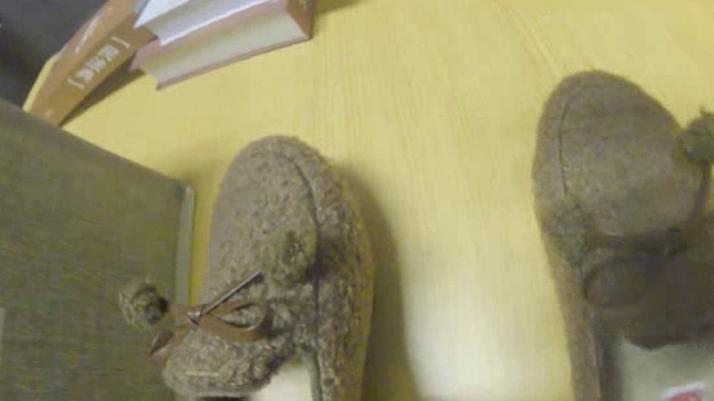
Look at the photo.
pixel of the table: [449, 83]
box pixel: [48, 343]
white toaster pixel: No white toaster visible
